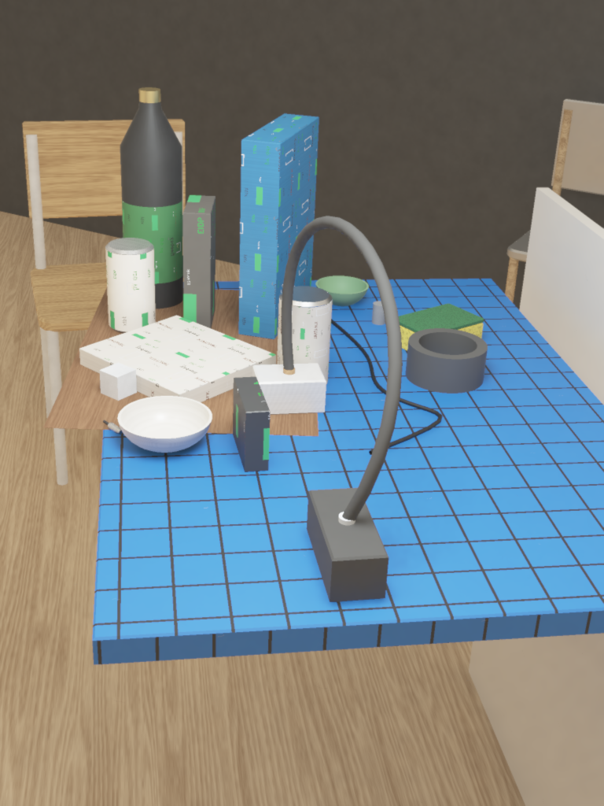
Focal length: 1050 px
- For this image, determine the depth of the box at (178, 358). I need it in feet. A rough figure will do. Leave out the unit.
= 4
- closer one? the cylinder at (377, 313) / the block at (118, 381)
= block
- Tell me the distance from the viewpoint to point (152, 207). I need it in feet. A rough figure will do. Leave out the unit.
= 5
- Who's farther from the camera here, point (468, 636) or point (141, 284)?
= point (141, 284)
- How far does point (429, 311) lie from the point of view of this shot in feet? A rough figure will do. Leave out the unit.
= 5
